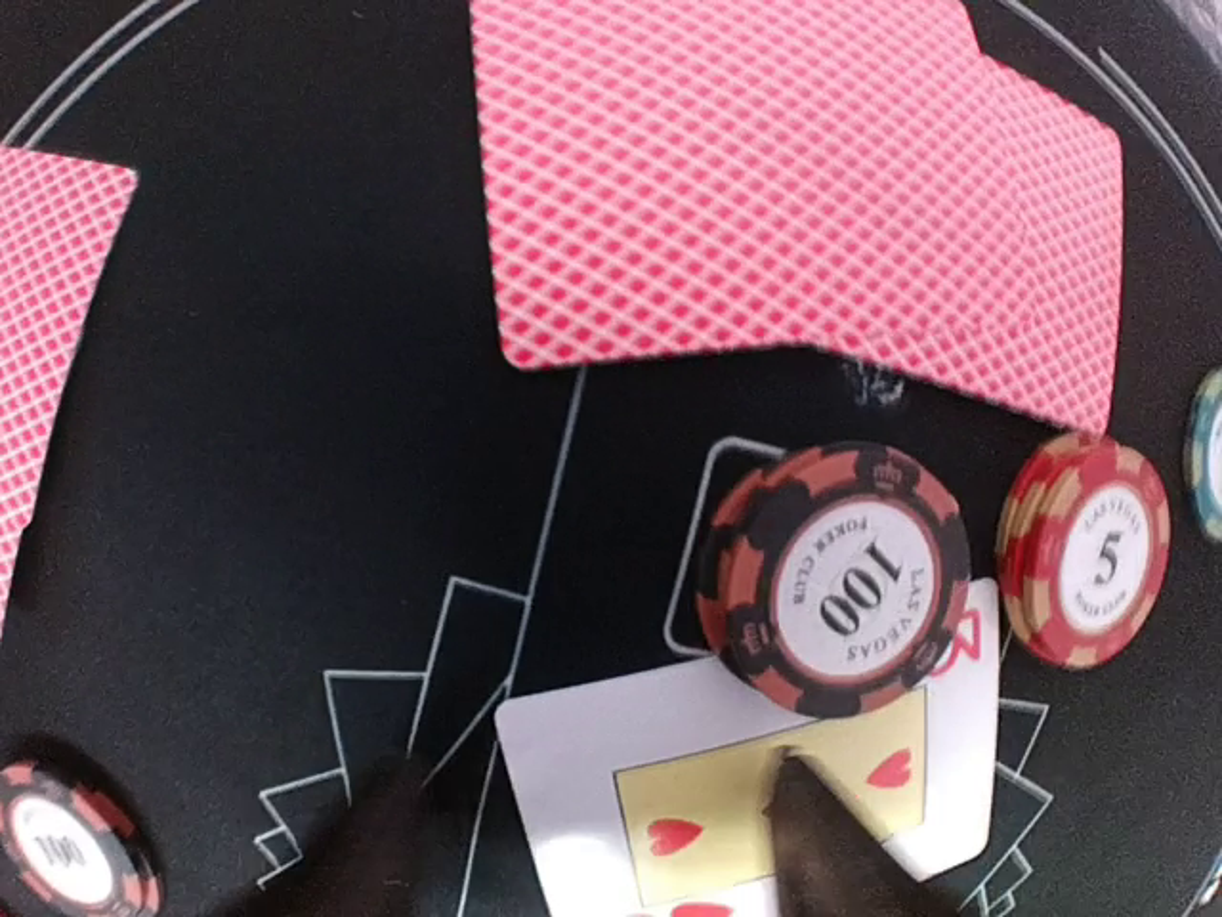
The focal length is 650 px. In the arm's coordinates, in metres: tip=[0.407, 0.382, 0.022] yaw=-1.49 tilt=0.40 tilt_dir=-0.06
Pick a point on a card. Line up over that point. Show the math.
Card: pixel (638, 772)
Going straight down, the gripper lands at: (594, 784)
Offset right in the image ~ 0.007 m
Offset up in the image ~ 0.001 m
Image right, in the arm's axes = (cos(yaw), sin(yaw)) = (cos(-1.49), sin(-1.49)) = (0.081, -0.997)
Image up, in the arm's axes = (-sin(yaw), cos(yaw)) = (0.997, 0.081)
Move = offset right * image right + offset up * image up = 0.007 * (0.081, -0.997) + 0.001 * (0.997, 0.081) = (0.002, -0.007) m
Goal = tip + move = (0.407, 0.382) + (0.002, -0.007) = (0.409, 0.375) m
Length of the move = sqrt(0.002**2 + (-0.007)**2) = 0.007 m
Lined up to begin with (within 0.02 m)? 0.007 < 0.02, so yes
